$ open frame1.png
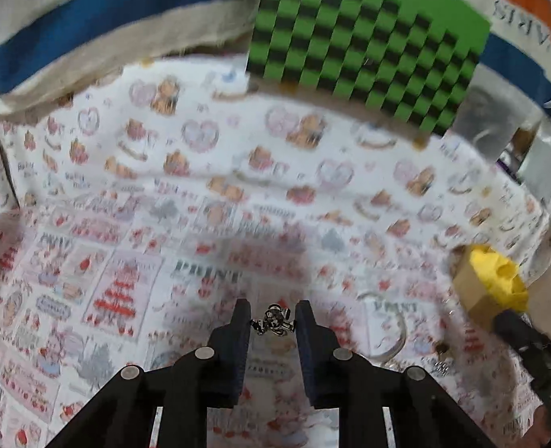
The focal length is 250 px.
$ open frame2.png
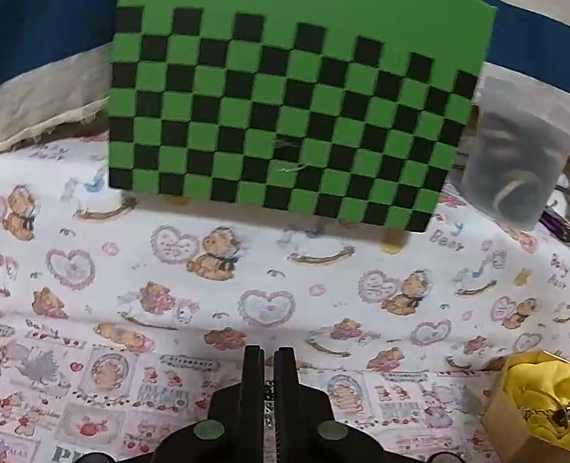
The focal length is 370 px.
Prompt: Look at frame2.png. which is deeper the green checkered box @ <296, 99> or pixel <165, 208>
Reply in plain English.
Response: It would be pixel <165, 208>.

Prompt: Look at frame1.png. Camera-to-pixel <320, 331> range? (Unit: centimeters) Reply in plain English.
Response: 8.7 cm.

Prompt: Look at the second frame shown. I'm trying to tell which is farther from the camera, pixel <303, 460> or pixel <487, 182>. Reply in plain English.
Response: Pixel <487, 182> is the farther one.

